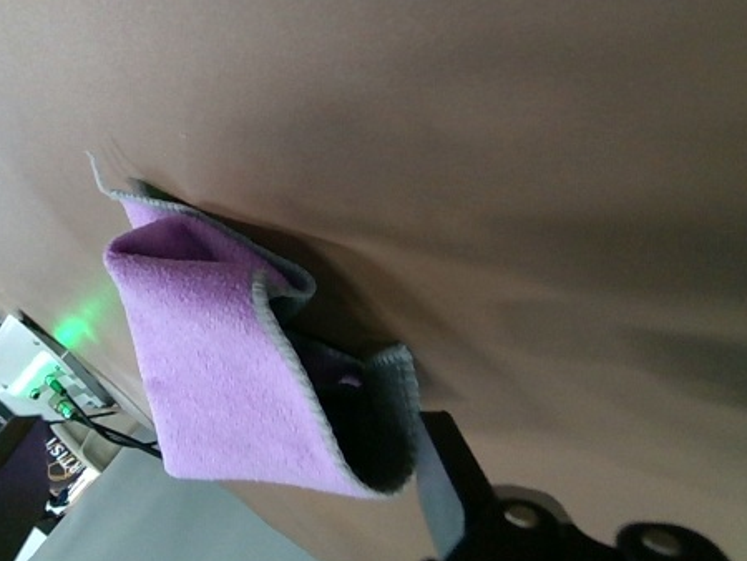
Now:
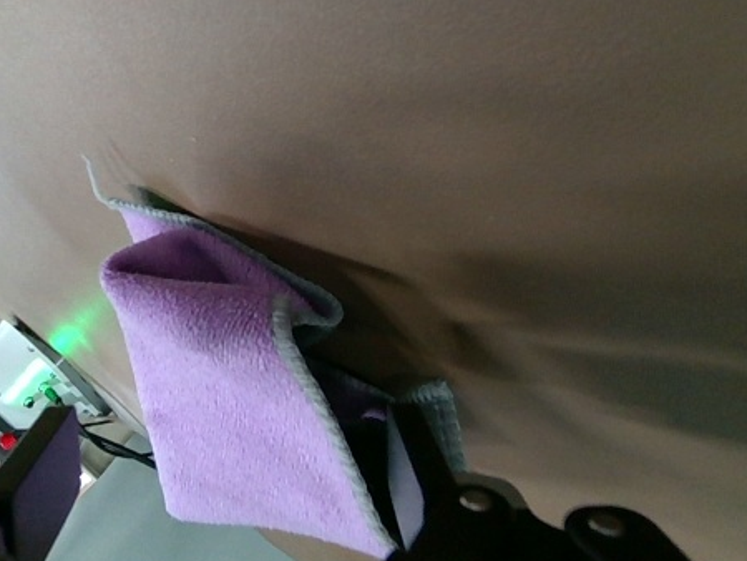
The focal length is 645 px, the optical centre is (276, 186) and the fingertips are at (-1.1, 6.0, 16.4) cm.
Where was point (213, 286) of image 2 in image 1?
[202, 263]
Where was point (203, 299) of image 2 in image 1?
[193, 274]
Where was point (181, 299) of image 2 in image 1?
[174, 275]
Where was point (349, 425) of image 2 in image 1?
[324, 387]
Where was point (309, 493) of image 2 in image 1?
[287, 443]
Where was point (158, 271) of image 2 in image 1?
[155, 252]
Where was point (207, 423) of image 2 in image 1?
[199, 387]
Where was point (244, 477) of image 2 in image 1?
[232, 433]
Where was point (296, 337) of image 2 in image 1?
[273, 307]
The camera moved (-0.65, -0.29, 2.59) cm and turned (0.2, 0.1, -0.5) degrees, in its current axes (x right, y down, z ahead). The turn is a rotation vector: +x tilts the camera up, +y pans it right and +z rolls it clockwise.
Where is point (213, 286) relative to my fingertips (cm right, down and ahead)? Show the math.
Match in image 1: (202, 263)
Lens distortion: small
Without the rotation = (202, 263) rotated by (-0.2, -0.1, 0.5) degrees = (200, 265)
Disparity in y = 265 − 286 = -21 px
Pixels from centre = 265 − 186 = 79 px
Depth = (focal length × move down − pixels from centre × move ahead) ÷ disparity = (645 × (-0.29) − 79 × 2.59) ÷ (-21) = (-187.05 − 204.61) ÷ (-21) = -391.66 ÷ (-21) = 18.7 cm
Right of the camera = (x − centre x) × depth ÷ focal length = (213 − 276) × 18.7 ÷ 645 = -1.8 cm
Down from the camera = (y − centre y) × depth ÷ focal length = (286 − 186) × 18.7 ÷ 645 = 2.9 cm
From the fingertips = (right, down, depth) − fingertips = (-1.8, 2.9, 18.7) − (-1.1, 6.0, 16.4) = (-0.7, -3.1, 2.3) cm
If I closed now, would that point be between the fingertips? no
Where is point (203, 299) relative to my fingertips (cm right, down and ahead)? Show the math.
Match in image 1: (193, 274)
Lens distortion: small
Without the rotation = (193, 274) rotated by (-0.2, -0.1, 0.5) degrees = (191, 276)
Disparity in y = 276 − 299 = -23 px
Pixels from centre = 276 − 186 = 90 px
Depth = (focal length × move down − pixels from centre × move ahead) ÷ disparity = (645 × (-0.29) − 90 × 2.59) ÷ (-23) = (-187.05 − 233.1) ÷ (-23) = -420.15 ÷ (-23) = 18.3 cm
Right of the camera = (x − centre x) × depth ÷ focal length = (203 − 276) × 18.3 ÷ 645 = -2.1 cm
Down from the camera = (y − centre y) × depth ÷ focal length = (299 − 186) × 18.3 ÷ 645 = 3.2 cm
From the fingertips = (right, down, depth) − fingertips = (-2.1, 3.2, 18.3) − (-1.1, 6.0, 16.4) = (-1.0, -2.8, 1.9) cm
If I closed now, would that point be between the fingertips? no
